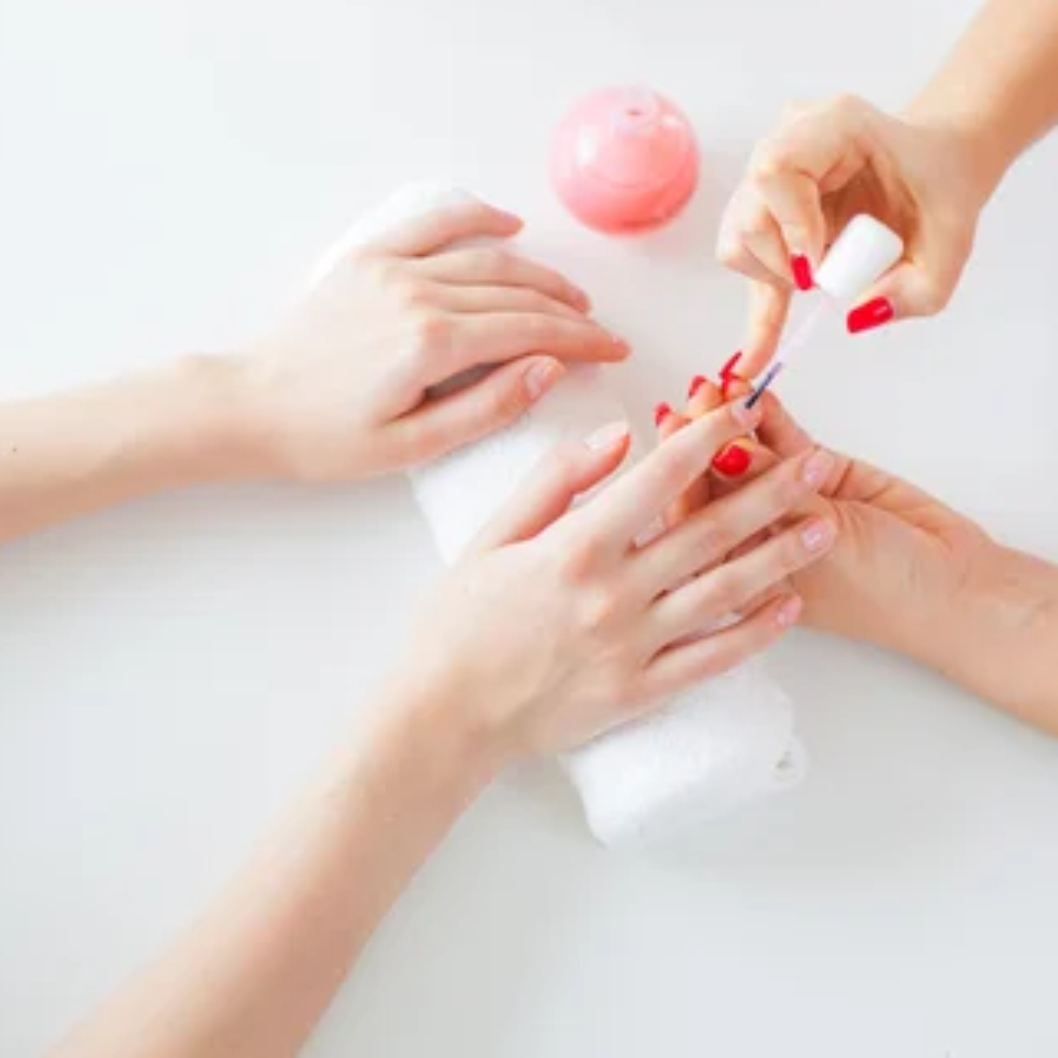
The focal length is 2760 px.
In this image, is the white rolled towel narrower than 20 centimetres? yes
Please tell me the depth of the white rolled towel as seen from the camera. Give it in cm. Round it. 99
What would a ruler say the nail polish brush is, lengthwise, in cm? Round it. 8
Along whichever side is longest, how long is the white rolled towel, in cm? Round it. 25
For this image, determine the depth of the nail polish brush. Give it in cm. Round it. 97
